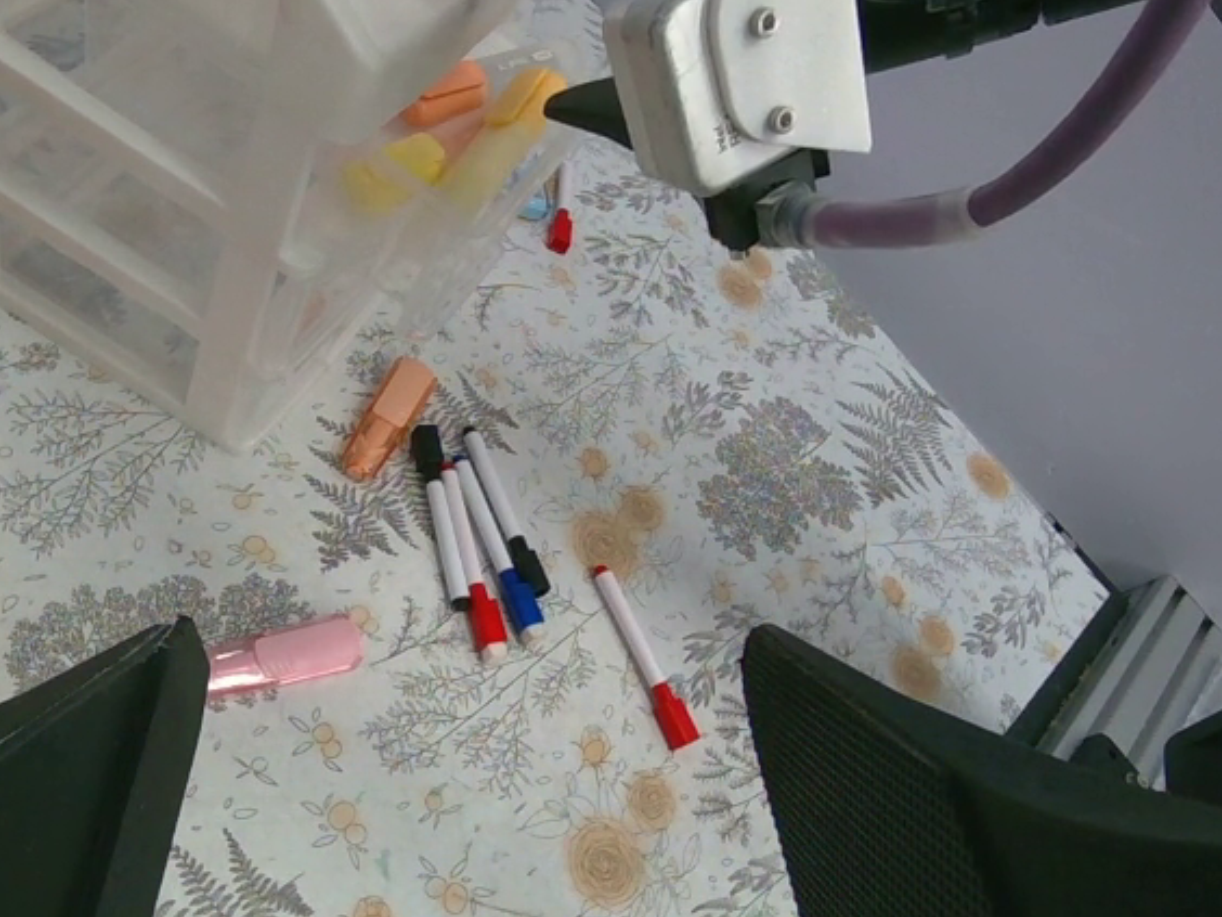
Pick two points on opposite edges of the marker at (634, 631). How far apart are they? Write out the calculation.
True size ≈ 10.1 cm
Edge pixels: (606, 567), (684, 743)
Apparent size = sqrt((684 - 606)^2 + (743 - 567)^2) = 193 px
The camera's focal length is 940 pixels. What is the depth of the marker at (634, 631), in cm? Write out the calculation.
Depth = focal length * true size / apparent size = 940 * 10.1 / 193 = 49.2 cm
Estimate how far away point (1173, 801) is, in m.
0.080
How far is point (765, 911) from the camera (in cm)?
45.8
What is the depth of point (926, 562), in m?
0.631
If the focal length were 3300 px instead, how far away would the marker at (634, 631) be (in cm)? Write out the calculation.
Depth = focal length * true size / apparent size = 3300 * 10.1 / 193 = 172.7 cm
